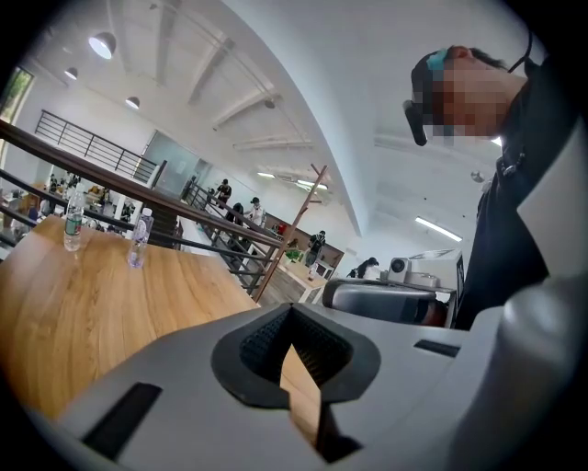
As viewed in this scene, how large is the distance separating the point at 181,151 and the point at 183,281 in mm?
5810

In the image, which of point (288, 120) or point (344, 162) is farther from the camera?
point (288, 120)

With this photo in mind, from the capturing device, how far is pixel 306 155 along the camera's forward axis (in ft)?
11.77

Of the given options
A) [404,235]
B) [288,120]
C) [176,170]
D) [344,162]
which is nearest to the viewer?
[344,162]

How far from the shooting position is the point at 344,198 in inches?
85.69

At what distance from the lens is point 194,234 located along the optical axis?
2.66m

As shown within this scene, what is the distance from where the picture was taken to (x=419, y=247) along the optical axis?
3.15 metres

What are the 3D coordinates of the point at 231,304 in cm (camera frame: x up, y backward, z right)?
(-29.3, -52.2, -25.9)

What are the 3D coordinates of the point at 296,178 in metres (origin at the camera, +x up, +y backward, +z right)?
(2.012, -4.616, 0.138)

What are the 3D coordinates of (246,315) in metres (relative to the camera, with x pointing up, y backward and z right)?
(-0.053, -0.083, -0.030)

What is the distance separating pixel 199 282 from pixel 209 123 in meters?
5.84

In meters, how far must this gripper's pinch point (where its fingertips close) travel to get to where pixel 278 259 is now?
0.83

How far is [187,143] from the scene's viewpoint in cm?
363.1

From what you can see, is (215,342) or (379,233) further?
(379,233)

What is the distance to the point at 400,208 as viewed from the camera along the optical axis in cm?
327.0

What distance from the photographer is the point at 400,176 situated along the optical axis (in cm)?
231.5

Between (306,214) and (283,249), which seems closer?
(283,249)

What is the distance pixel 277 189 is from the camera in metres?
5.59

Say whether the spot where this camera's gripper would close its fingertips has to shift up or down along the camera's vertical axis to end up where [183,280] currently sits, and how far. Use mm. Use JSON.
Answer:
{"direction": "down", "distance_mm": 132}

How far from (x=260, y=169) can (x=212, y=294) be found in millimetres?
5998

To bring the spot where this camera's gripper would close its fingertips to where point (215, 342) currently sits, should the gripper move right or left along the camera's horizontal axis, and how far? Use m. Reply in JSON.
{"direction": "left", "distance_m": 0.045}

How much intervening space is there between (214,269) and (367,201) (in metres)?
3.20

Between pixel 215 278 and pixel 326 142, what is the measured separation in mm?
1444

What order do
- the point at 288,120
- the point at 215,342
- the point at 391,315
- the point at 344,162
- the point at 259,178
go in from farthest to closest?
the point at 259,178, the point at 288,120, the point at 344,162, the point at 391,315, the point at 215,342

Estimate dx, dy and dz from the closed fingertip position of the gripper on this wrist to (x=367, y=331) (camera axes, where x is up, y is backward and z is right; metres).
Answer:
(0.002, 0.050, 0.032)

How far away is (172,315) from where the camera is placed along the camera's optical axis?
307 millimetres

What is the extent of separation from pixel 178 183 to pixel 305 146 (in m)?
4.67
